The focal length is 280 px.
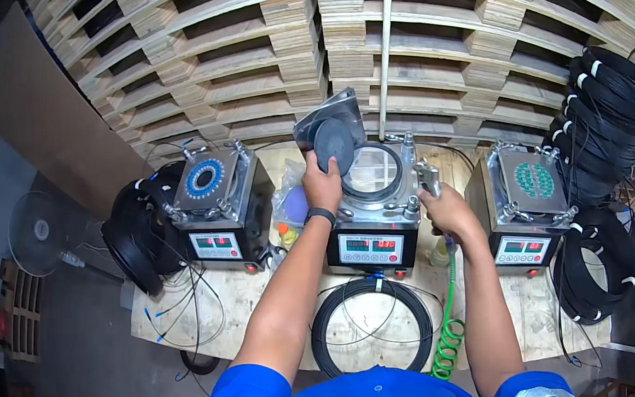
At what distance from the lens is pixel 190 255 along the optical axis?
0.80 m

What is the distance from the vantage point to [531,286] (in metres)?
0.64

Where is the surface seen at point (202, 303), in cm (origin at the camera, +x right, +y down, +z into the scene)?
(-39.6, 33.1, 84.8)

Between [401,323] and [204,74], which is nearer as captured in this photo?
[401,323]

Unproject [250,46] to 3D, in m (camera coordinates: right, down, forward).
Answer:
(-0.252, -0.531, 0.871)

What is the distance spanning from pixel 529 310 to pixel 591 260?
353mm

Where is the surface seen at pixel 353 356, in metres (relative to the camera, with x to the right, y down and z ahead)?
(0.086, 0.424, 0.674)

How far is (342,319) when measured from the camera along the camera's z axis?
0.73 meters

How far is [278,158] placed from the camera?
3.466ft

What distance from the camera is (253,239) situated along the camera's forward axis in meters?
0.90

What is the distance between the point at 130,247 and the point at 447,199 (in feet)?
2.71

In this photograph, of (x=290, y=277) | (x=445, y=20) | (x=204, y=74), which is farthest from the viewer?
(x=204, y=74)

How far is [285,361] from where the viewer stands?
0.28 m

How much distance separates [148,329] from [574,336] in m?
1.49

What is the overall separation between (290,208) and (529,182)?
2.163 ft

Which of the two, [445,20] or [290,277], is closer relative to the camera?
[290,277]

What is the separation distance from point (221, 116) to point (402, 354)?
43.51 inches

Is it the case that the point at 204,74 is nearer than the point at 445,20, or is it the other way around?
the point at 445,20

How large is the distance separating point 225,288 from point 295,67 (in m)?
0.75

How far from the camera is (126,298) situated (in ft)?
5.85

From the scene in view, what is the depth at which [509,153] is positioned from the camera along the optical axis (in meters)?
0.59

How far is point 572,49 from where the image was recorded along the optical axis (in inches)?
21.20

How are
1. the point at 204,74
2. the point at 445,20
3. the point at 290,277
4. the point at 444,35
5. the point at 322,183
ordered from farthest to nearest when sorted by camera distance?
the point at 204,74 → the point at 444,35 → the point at 445,20 → the point at 322,183 → the point at 290,277
